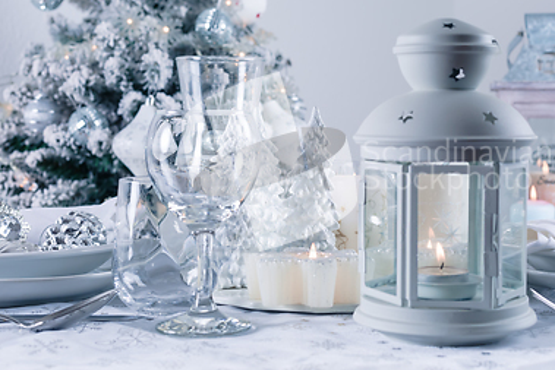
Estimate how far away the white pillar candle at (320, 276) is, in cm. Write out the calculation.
Opposite edges: (312, 244), (312, 307)
Actual span ≈ 5.8 cm
Span in pixels = 307 - 244 = 63 px
Focal length ≈ 680 px
Distance from the camera = focal length · actual span / span in pixels = 680 · 5.8 / 63 = 62.6 cm
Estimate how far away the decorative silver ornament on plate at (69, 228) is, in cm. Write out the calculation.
Opposite edges: (40, 237), (106, 230)
Actual span ≈ 7.2 cm
Span in pixels = √((106 - 40)² + (237 - 230)²) = 66 px
Distance from the camera = focal length · actual span / span in pixels = 680 · 7.2 / 66 = 74.2 cm
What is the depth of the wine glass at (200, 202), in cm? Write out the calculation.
Opposite edges: (202, 109), (202, 336)
Actual span ≈ 19.1 cm
Span in pixels = 336 - 109 = 227 px
Distance from the camera = focal length · actual span / span in pixels = 680 · 19.1 / 227 = 57.2 cm
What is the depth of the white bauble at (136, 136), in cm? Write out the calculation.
Opposite edges: (149, 96), (137, 176)
Actual span ≈ 14.2 cm
Span in pixels = √((149 - 137)² + (176 - 96)²) = 81 px
Distance from the camera = focal length · actual span / span in pixels = 680 · 14.2 / 81 = 119.2 cm
